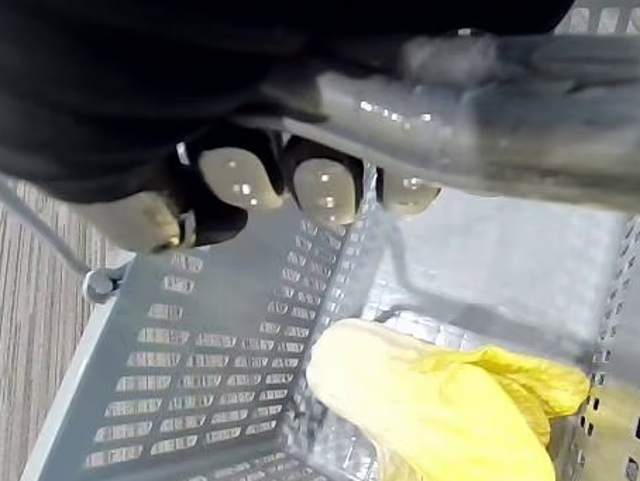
(1) basket visible? Return a boolean.
Solution: true
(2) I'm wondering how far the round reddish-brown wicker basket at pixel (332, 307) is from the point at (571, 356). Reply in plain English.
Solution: I don't see the round reddish-brown wicker basket anywhere in the frame.
